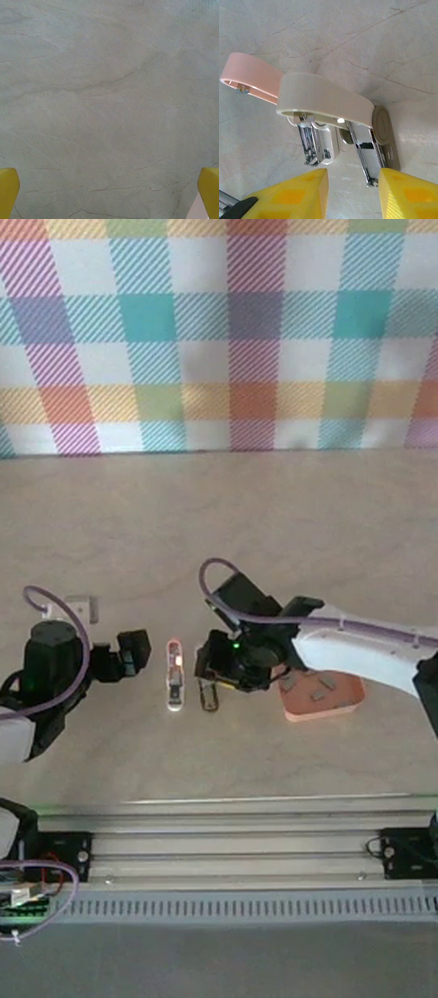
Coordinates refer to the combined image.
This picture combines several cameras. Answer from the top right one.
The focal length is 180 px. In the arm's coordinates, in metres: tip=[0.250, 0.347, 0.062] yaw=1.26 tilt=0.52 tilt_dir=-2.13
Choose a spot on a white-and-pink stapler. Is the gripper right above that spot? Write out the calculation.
White-and-pink stapler: at (249, 75)
Going straight down, the gripper lands at: (375, 148)
Error right in the image ≈ -0.052 m
Error up in the image ≈ 0.051 m
Image right, in the arm's axes = (cos(yaw), sin(yaw)) = (cos(1.26), sin(1.26)) = (0.306, 0.952)
Image up, in the arm's axes = (-sin(yaw), cos(yaw)) = (-0.952, 0.306)
Move = error right × image right + error up × image up = -0.052 × (0.306, 0.952) + 0.051 × (-0.952, 0.306) = (-0.064, -0.034) m
New position = tip + move = (0.250, 0.347) + (-0.064, -0.034) = (0.186, 0.313) m
Distance to move = √((-0.064)² + (-0.034)²) = 0.072 m
Lined up (within 0.02 m)? 0.072 ≥ 0.02, so no
